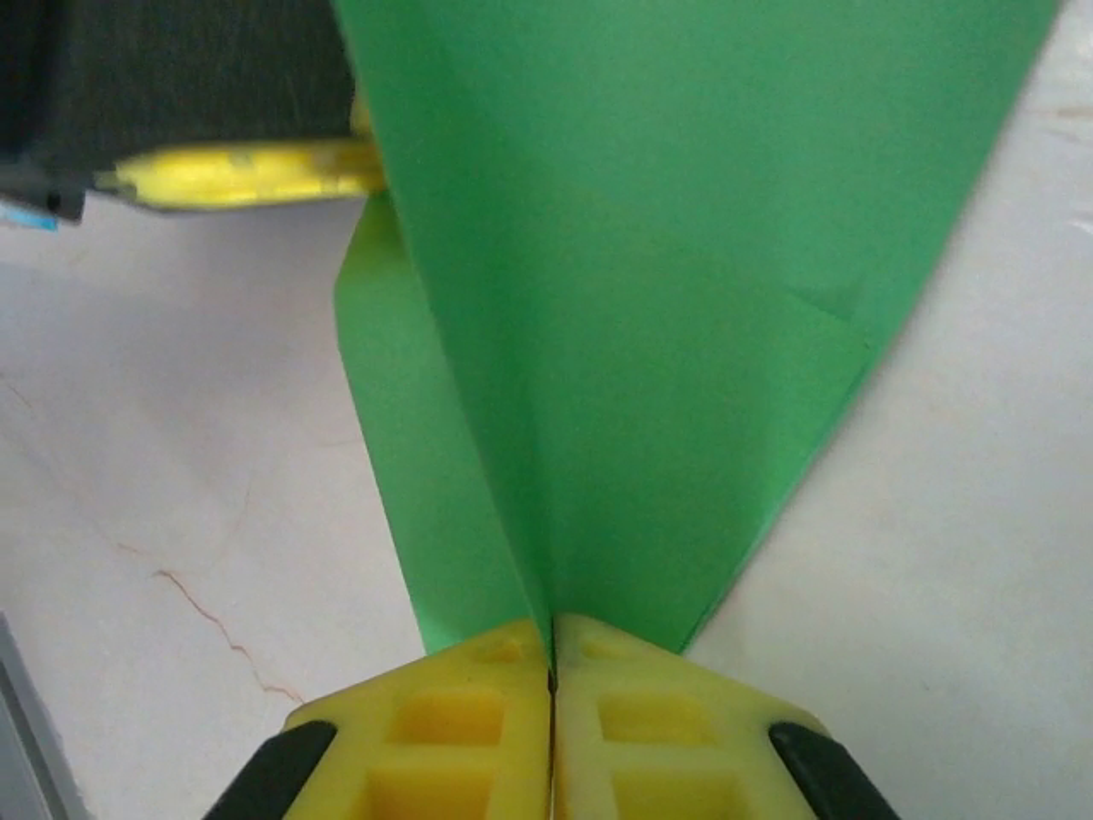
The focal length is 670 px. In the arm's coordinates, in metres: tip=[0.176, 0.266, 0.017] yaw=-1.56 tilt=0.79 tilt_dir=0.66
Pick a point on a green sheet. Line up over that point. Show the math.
Green sheet: pixel (680, 209)
Going straight down, the gripper lands at: (581, 639)
Gap right in the picture ≈ 0.018 m
Gap up in the picture ≈ 0.063 m
Picture right, in the arm's axes = (cos(yaw), sin(yaw)) = (cos(-1.56), sin(-1.56)) = (0.011, -1.000)
Picture up, in the arm's axes = (-sin(yaw), cos(yaw)) = (1.000, 0.011)
Move = gap right × picture right + gap up × picture up = 0.018 × (0.011, -1.000) + 0.063 × (1.000, 0.011) = (0.063, -0.017) m
New position = tip + move = (0.176, 0.266) + (0.063, -0.017) = (0.239, 0.249) m
Distance to move = √(0.063² + (-0.017)²) = 0.065 m
Lined up before moving (within 0.02 m)? 0.065 ≥ 0.02, so no
